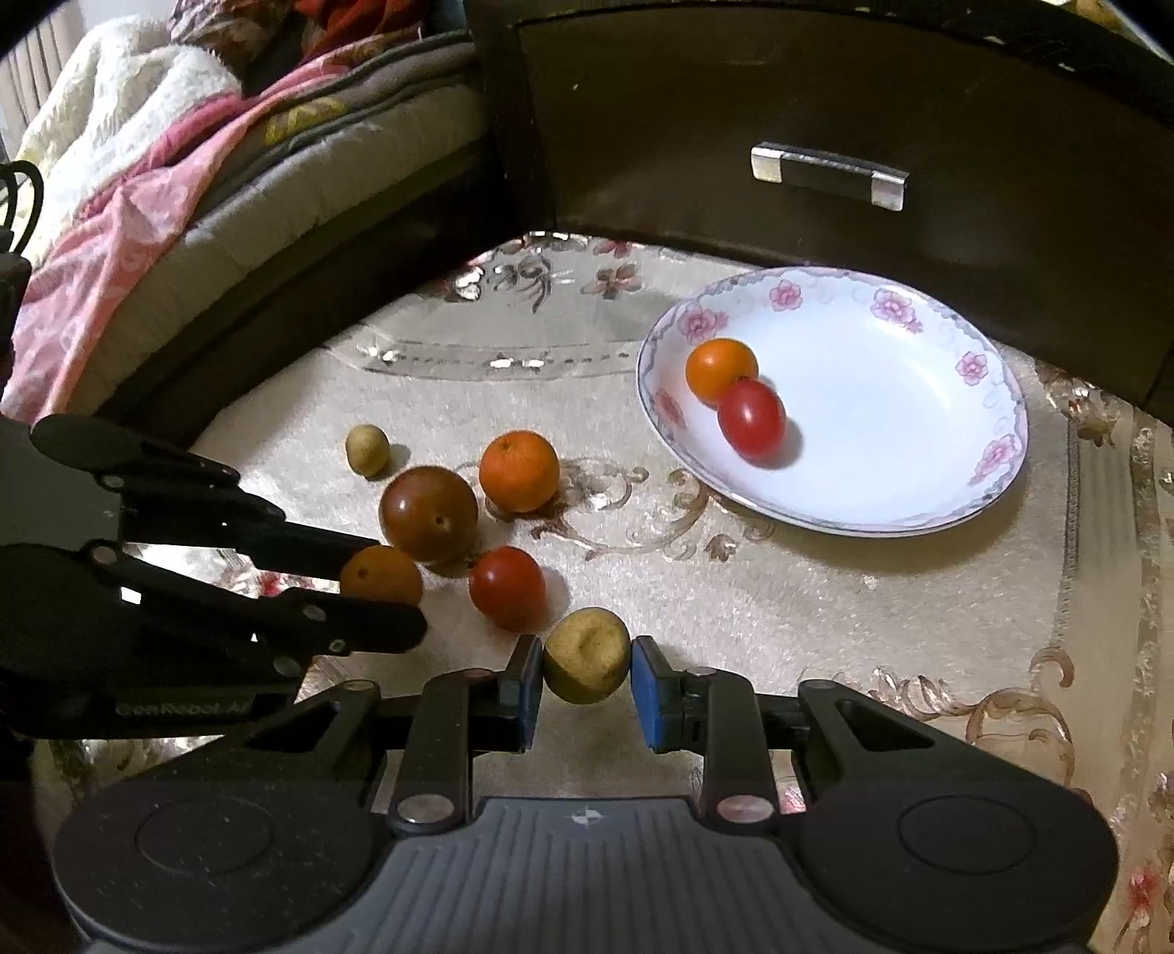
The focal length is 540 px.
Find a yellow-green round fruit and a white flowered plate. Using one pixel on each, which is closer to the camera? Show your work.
Yellow-green round fruit: pixel (588, 647), depth ≈ 13.4 cm
White flowered plate: pixel (907, 419), depth ≈ 22.2 cm
Comparison: 13.4 < 22.2
Closer: yellow-green round fruit
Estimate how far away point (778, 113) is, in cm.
23.1
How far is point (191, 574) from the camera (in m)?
0.246
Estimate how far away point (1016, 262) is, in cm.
20.1
